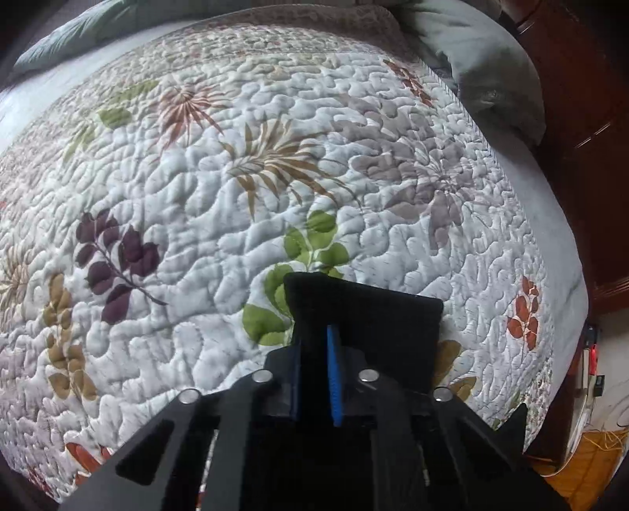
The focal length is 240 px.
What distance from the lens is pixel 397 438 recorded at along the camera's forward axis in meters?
0.05

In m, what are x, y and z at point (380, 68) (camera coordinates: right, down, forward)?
(0.104, -0.311, 0.270)

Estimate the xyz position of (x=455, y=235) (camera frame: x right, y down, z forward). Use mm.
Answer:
(142, -33, 212)

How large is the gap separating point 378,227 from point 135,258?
0.19m

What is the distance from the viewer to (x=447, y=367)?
0.567 feet

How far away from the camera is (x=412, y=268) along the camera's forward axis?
19.1cm

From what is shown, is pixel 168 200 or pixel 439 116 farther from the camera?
pixel 439 116

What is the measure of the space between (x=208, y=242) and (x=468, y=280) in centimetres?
23.2

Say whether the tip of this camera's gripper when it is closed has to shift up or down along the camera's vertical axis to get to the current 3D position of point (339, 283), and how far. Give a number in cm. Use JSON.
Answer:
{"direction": "up", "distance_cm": 2.6}

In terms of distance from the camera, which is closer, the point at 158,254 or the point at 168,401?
the point at 168,401

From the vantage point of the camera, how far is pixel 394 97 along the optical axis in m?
0.25

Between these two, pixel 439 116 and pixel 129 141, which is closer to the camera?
pixel 129 141

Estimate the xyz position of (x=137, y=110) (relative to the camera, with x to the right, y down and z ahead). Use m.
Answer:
(-0.207, -0.184, 0.179)

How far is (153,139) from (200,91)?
0.09 m

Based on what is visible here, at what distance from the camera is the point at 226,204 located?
171 mm

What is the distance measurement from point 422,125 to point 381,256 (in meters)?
0.20

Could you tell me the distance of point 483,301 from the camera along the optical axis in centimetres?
19.9

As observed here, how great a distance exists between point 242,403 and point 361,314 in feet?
0.34

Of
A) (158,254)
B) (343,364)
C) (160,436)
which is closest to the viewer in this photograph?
(160,436)

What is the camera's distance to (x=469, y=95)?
24.9 centimetres

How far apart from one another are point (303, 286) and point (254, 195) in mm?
82

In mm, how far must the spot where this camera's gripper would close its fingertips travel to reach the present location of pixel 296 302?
26

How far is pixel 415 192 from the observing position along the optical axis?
21.5 centimetres

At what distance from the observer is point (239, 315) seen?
0.497 feet

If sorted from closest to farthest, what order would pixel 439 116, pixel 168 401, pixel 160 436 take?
1. pixel 160 436
2. pixel 168 401
3. pixel 439 116

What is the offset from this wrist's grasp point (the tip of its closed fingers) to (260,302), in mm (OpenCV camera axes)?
(-37, -14, 27)

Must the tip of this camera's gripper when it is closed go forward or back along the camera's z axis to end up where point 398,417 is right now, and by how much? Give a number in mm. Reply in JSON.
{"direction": "back", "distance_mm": 73}
